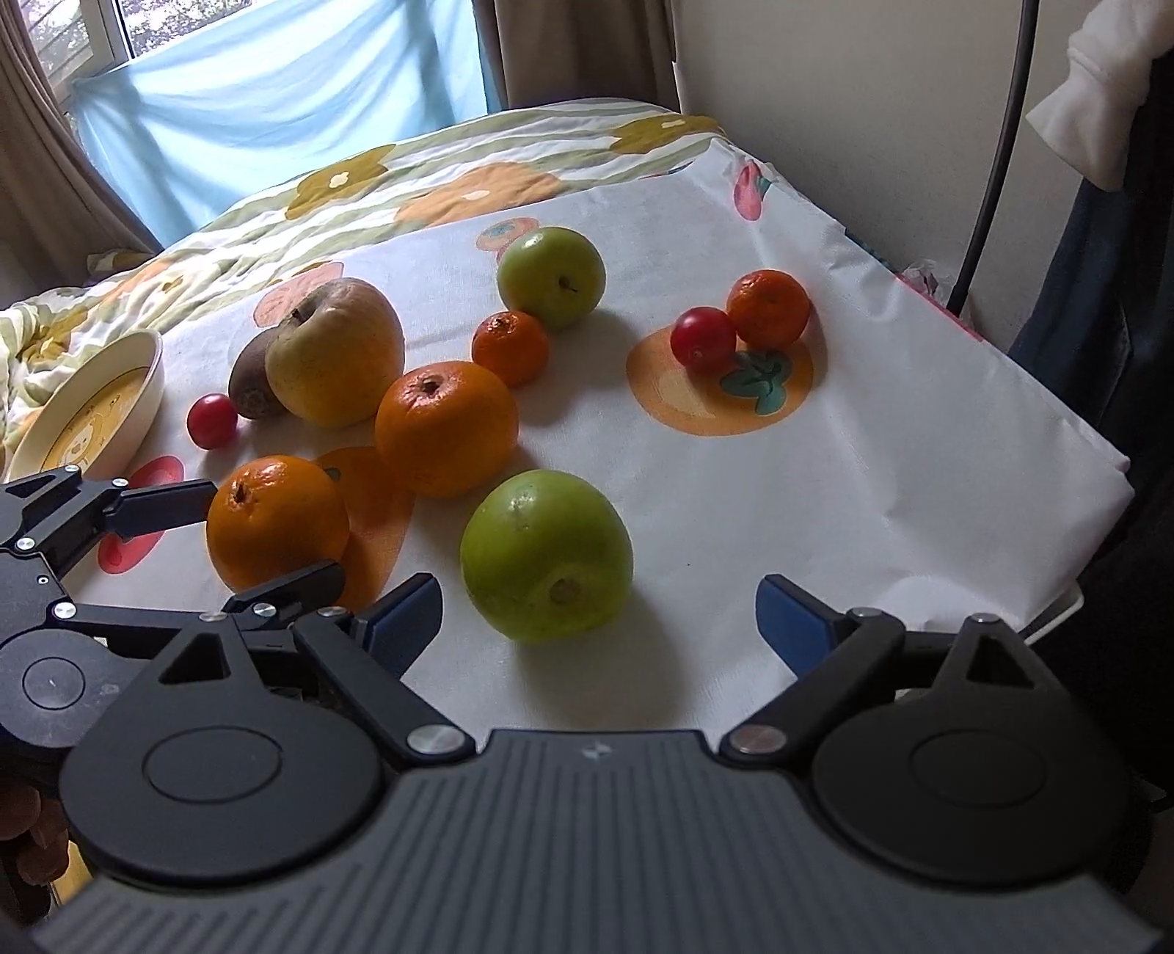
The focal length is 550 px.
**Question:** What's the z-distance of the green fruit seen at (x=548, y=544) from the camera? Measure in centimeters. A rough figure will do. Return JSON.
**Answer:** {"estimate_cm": 15}

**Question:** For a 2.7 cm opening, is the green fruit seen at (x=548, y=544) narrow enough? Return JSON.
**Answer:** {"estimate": false}

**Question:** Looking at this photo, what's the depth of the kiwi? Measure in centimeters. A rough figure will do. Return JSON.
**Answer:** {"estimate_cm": 25}

